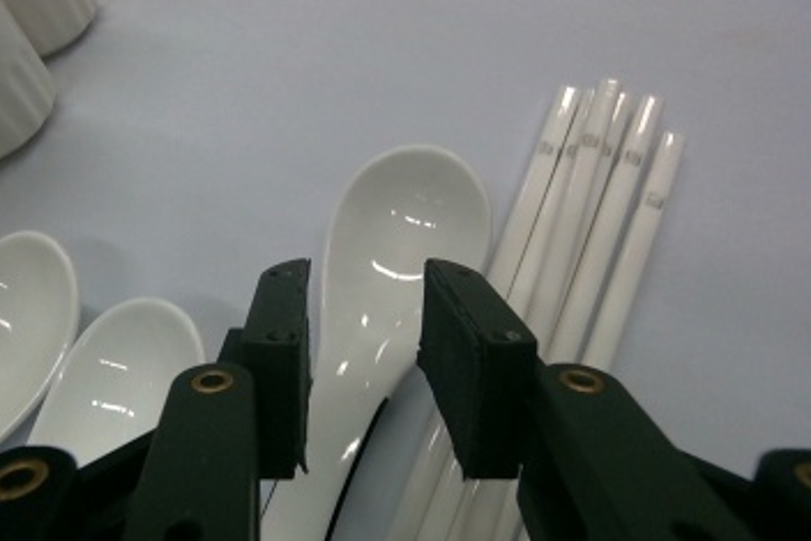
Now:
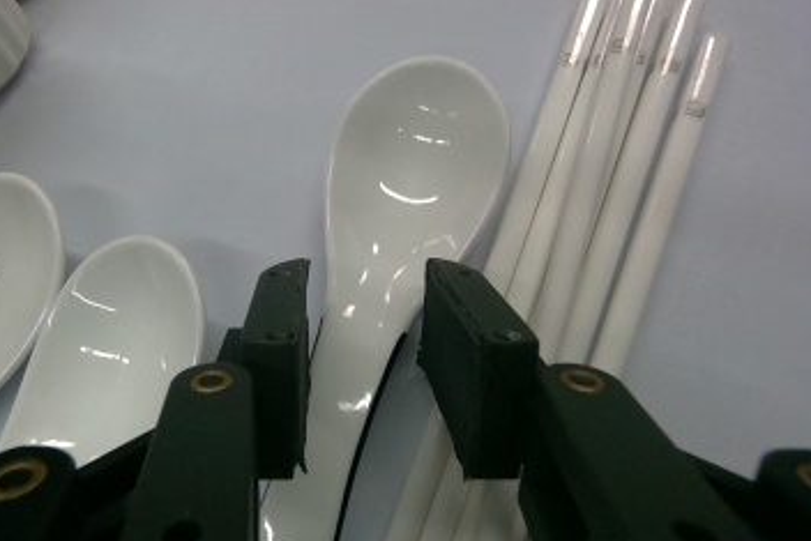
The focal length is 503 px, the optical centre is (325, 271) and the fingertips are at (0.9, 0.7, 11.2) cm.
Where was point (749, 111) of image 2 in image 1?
[702, 204]
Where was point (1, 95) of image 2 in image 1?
[24, 149]
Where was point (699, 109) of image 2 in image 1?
[658, 200]
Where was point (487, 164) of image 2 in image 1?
[469, 245]
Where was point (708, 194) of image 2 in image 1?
[666, 276]
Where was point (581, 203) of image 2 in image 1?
[552, 283]
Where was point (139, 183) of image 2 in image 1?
[150, 242]
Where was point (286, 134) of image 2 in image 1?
[288, 204]
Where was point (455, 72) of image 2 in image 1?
[442, 160]
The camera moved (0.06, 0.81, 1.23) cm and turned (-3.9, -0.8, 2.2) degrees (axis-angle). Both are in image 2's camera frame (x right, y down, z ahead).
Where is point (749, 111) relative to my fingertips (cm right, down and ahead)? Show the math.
Match in image 1: (702, 204)
Lens distortion: small
Corrected for the turn = (702, 204) rotated by (3.9, 0.8, -2.2) degrees = (714, 153)
Disparity in y = 153 - 111 = 42 px
Pixels from centre = 153 - 271 = -118 px
Depth = (focal length × move down - pixels from centre × move ahead) / disparity = (503 × 0.81 - (-118) × 1.23) / 42 = (407.43 - (-145.14)) / 42 = 552.57 / 42 = 13.2 cm
Right of the camera ≈ 11.3 cm
Down from the camera ≈ -4.2 cm
Offset = (right, down, depth) - fingertips = (11.3, -4.2, 13.2) - (0.9, 0.7, 11.2) = (10.4, -4.9, 2.0) cm
Between the fingers? no
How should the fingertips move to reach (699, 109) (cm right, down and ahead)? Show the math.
Match in image 1: (658, 200)
Lens distortion: small
Corrected for the turn = (658, 200) rotated by (3.9, 0.8, -2.2) degrees = (669, 151)
Disparity in y = 151 - 109 = 42 px
Pixels from centre = 151 - 271 = -120 px
Depth = (focal length × move down - pixels from centre × move ahead) / disparity = (503 × 0.81 - (-120) × 1.23) / 42 = (407.43 - (-147.6)) / 42 = 555.03 / 42 = 13.2 cm
Right of the camera = (x - centre x) × depth / focal length = (699 - 325) × 13.2 / 503 = 9.8 cm
Down from the camera = (y - centre y) × depth / focal length = (109 - 271) × 13.2 / 503 = -4.3 cm
Offset = (right, down, depth) - fingertips = (9.8, -4.3, 13.2) - (0.9, 0.7, 11.2) = (8.9, -5.0, 2.0) cm
Between the fingers? no
